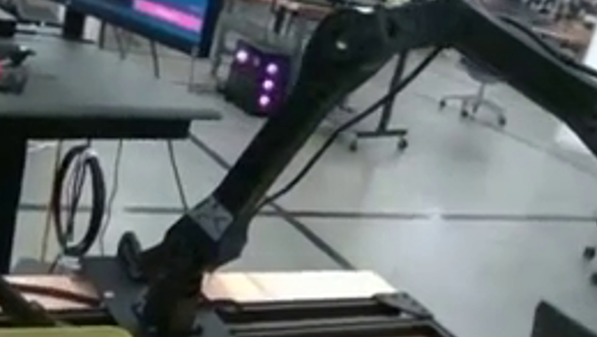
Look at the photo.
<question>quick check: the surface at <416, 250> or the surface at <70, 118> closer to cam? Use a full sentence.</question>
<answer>In the depth comparison of the surface at <416, 250> and the surface at <70, 118>, the closer one is the surface at <70, 118>.</answer>
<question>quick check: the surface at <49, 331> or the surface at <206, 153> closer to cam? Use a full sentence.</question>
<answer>In the depth comparison of the surface at <49, 331> and the surface at <206, 153>, the closer one is the surface at <49, 331>.</answer>
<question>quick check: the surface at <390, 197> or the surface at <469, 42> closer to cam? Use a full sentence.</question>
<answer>In the depth comparison of the surface at <390, 197> and the surface at <469, 42>, the closer one is the surface at <469, 42>.</answer>
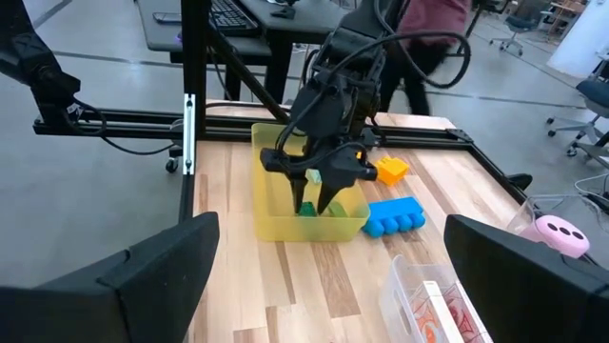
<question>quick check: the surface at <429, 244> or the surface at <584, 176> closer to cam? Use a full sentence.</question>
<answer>In the depth comparison of the surface at <429, 244> and the surface at <584, 176>, the closer one is the surface at <429, 244>.</answer>
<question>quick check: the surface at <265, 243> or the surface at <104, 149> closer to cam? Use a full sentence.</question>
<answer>In the depth comparison of the surface at <265, 243> and the surface at <104, 149>, the closer one is the surface at <265, 243>.</answer>
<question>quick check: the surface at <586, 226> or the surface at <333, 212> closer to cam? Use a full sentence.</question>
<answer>In the depth comparison of the surface at <586, 226> and the surface at <333, 212>, the closer one is the surface at <333, 212>.</answer>
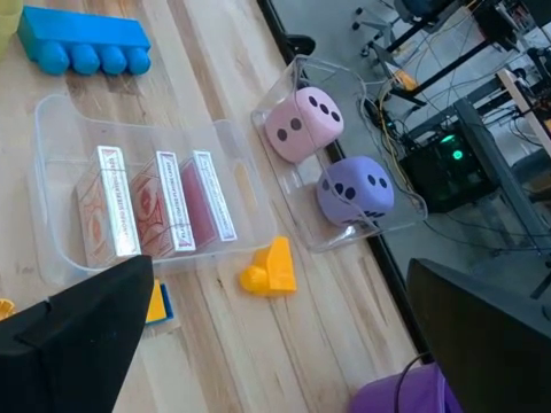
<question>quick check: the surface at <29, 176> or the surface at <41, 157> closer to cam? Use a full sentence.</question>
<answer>In the depth comparison of the surface at <29, 176> and the surface at <41, 157>, the closer one is the surface at <41, 157>.</answer>
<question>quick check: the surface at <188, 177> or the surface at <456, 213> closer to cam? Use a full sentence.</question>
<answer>In the depth comparison of the surface at <188, 177> and the surface at <456, 213>, the closer one is the surface at <188, 177>.</answer>
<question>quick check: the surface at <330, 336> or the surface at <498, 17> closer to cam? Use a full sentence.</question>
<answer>In the depth comparison of the surface at <330, 336> and the surface at <498, 17>, the closer one is the surface at <330, 336>.</answer>
